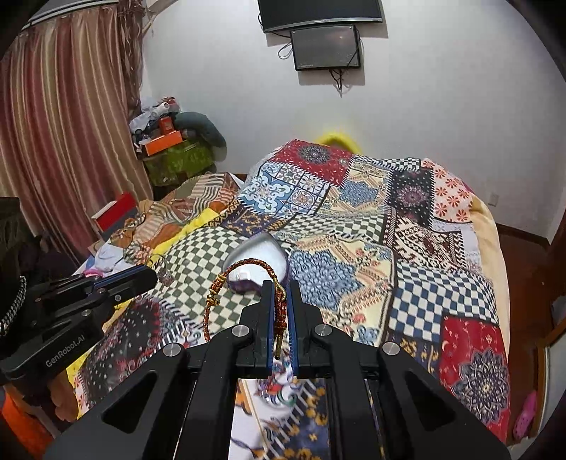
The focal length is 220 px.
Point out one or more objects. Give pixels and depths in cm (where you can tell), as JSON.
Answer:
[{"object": "bracelet", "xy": [217, 287]}, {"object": "curtain", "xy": [64, 124]}, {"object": "box", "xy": [264, 248], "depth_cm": 34.5}]

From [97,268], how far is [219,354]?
941 millimetres

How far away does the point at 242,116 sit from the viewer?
4.771 ft

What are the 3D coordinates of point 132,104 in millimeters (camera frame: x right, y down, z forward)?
(-1335, -1206, 1443)

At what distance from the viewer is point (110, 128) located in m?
1.26

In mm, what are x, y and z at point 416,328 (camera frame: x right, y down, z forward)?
(178, 119, 217)

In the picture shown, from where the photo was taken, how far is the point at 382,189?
59.6cm

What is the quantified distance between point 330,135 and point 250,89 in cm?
65.4

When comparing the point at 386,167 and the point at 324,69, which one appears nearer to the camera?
the point at 386,167

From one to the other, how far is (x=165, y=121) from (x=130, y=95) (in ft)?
2.54

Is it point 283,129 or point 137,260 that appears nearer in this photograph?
point 137,260

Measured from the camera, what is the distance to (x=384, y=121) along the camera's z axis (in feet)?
3.53

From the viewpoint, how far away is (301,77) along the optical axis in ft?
3.65

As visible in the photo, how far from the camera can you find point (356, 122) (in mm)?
1165

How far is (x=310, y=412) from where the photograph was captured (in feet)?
0.49

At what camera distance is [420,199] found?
523 mm

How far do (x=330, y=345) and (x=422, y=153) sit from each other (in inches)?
57.19

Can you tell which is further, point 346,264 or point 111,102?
point 111,102
